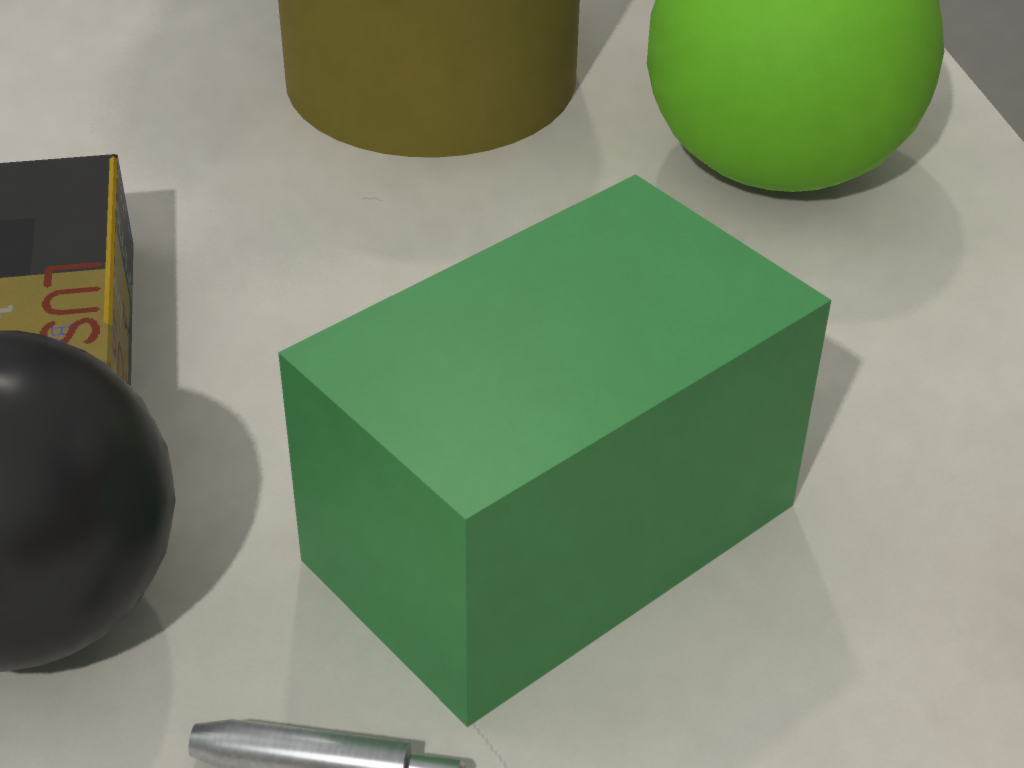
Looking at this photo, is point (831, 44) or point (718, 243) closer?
point (718, 243)

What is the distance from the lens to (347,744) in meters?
0.30

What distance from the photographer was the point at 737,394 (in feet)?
1.05

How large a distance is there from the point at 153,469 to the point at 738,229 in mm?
196

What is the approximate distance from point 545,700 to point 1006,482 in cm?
12.4

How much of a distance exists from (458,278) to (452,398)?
3.6 centimetres

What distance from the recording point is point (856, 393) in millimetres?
395

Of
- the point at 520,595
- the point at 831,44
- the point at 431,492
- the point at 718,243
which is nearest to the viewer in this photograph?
the point at 431,492

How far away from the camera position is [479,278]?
0.33 metres

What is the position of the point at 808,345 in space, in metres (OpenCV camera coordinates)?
(0.061, -0.008, 0.330)

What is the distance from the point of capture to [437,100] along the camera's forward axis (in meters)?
0.46

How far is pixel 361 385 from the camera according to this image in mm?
305

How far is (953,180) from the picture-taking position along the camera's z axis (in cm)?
46.3

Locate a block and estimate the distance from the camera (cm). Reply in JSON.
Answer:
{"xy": [549, 436], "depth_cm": 29.6}

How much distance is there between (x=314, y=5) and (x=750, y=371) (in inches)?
7.63

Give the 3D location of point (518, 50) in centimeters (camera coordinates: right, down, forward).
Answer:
(0.2, -9.4, 45.5)

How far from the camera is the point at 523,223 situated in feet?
1.46

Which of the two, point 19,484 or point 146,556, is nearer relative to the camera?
point 19,484
